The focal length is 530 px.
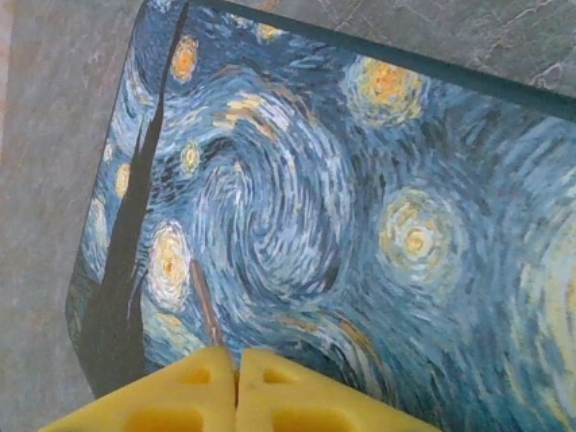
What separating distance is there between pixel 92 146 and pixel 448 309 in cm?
34.7

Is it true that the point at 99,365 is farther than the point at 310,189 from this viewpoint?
Yes

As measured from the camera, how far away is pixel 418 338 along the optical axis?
0.089m

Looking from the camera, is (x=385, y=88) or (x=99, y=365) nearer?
(x=385, y=88)

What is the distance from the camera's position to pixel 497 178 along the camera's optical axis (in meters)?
0.081

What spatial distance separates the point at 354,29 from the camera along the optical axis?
0.635ft

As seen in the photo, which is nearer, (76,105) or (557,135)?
(557,135)

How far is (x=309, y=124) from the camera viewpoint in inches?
4.24

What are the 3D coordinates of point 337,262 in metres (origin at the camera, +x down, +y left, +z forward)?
(0.009, -0.009, 0.101)

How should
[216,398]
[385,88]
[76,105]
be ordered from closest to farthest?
[216,398] → [385,88] → [76,105]

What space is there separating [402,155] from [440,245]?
16 millimetres

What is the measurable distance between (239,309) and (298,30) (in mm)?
63

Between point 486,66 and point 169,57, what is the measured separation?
0.091 meters

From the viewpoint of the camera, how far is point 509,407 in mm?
79

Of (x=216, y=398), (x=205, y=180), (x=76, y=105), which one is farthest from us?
(x=76, y=105)

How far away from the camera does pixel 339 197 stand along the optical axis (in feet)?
0.334

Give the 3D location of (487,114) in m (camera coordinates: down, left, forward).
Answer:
(-0.016, -0.031, 0.083)

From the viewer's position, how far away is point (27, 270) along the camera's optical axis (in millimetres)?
486

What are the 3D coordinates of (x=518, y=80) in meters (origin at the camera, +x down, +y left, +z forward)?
(-0.037, -0.063, 0.148)

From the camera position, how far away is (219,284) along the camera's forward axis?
0.126 metres

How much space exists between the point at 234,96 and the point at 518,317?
78mm

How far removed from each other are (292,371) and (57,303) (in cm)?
38.4

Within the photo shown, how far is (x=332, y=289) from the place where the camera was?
0.102m
